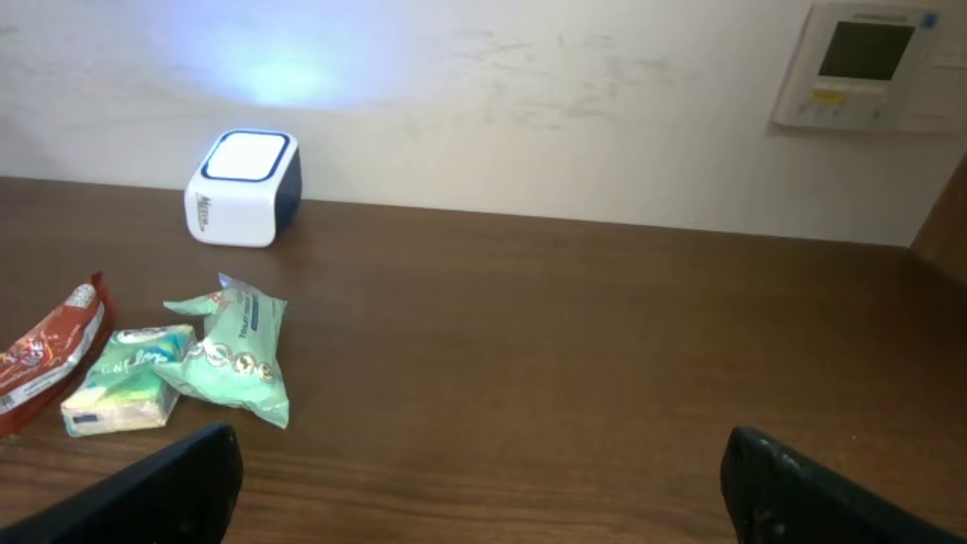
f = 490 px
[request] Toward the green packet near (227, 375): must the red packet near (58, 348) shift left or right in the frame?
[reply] Right.
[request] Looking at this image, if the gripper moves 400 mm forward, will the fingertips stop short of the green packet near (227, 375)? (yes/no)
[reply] No.
